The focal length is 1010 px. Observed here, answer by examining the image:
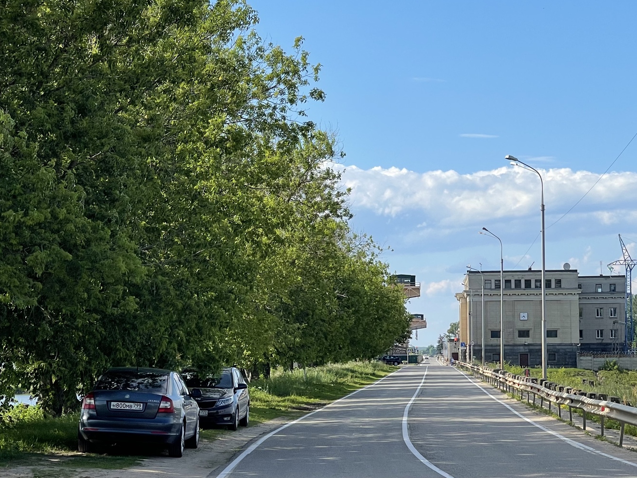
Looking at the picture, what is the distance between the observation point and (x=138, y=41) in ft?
73.0

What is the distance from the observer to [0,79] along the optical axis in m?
18.7

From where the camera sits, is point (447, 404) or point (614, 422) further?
point (447, 404)

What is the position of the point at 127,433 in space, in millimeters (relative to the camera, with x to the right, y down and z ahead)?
(-3434, 3498, 18135)

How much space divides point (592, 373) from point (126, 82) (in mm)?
59387

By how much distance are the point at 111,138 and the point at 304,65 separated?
14787 mm

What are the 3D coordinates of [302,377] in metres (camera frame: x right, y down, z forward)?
(-0.95, 8.29, 60.43)

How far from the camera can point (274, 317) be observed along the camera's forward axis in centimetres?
4066

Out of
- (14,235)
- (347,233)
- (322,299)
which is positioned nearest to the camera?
(14,235)

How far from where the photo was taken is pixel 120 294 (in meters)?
18.8

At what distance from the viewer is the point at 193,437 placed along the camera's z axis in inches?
836

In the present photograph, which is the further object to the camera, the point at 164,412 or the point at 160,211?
the point at 160,211

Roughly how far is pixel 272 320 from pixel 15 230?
23.7m

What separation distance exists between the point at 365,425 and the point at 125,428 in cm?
1153

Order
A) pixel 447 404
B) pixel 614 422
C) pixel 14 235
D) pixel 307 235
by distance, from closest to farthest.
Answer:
pixel 14 235
pixel 614 422
pixel 447 404
pixel 307 235

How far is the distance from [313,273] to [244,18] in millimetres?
25478

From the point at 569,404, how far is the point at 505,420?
8.71 feet

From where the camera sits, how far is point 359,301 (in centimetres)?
7504

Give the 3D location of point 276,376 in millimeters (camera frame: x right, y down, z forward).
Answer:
(-2330, 7635, 55820)

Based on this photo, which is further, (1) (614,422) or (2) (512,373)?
(2) (512,373)

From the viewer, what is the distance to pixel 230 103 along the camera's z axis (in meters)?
30.6

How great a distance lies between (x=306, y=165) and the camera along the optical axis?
147 ft

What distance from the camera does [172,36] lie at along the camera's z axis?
25.0 metres
